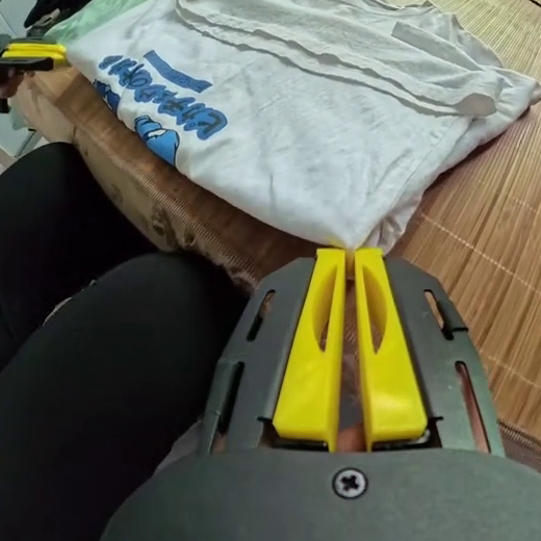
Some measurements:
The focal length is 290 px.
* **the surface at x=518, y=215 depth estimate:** 22 cm
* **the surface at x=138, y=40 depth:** 42 cm
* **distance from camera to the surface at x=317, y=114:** 28 cm
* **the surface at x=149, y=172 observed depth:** 32 cm
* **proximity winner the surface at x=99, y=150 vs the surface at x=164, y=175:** the surface at x=164, y=175
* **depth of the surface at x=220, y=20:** 39 cm
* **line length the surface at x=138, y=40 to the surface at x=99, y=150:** 25 cm
